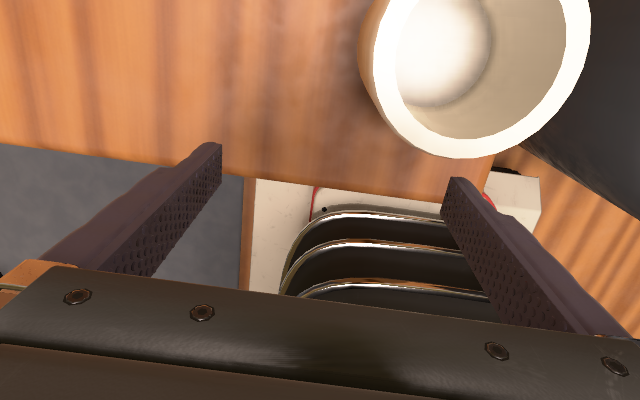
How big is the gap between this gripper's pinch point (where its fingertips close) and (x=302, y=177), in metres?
0.09

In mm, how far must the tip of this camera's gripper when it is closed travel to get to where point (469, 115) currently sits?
91

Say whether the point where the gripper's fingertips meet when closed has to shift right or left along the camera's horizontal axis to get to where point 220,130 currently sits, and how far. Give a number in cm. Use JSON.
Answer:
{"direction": "left", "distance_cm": 8.5}

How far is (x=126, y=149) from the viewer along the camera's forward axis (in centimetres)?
29.1

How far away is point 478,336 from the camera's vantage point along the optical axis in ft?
0.25

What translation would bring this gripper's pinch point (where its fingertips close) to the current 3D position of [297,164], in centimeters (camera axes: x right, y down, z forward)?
(-2.6, -1.7, 8.3)

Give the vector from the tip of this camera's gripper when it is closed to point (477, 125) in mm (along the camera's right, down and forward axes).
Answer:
(78, -29, -8)

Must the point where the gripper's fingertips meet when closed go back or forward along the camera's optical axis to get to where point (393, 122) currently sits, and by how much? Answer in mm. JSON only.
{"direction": "back", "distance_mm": 28}

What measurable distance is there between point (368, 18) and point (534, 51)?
90 millimetres

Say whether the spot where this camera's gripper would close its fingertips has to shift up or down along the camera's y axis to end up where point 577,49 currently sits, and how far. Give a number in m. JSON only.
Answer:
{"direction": "up", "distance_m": 0.056}

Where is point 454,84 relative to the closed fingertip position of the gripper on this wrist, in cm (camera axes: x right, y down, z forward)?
(8.5, -6.8, 4.4)

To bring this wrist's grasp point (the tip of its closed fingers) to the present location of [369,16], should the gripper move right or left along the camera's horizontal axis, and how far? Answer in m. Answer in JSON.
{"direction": "right", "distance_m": 0.020}

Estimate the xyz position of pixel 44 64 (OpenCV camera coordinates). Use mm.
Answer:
(-201, -99, 265)

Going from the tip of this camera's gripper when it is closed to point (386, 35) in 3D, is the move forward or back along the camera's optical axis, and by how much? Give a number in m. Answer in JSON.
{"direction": "back", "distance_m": 0.044}

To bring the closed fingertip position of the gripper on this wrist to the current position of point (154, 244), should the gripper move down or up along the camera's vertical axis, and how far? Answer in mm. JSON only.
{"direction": "down", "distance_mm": 27}

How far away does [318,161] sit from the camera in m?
0.29

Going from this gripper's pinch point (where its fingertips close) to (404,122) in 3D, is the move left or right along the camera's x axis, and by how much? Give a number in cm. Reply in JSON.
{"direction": "right", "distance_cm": 3.4}

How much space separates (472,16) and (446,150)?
0.363ft

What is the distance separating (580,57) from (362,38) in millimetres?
110

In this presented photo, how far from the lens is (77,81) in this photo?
270mm
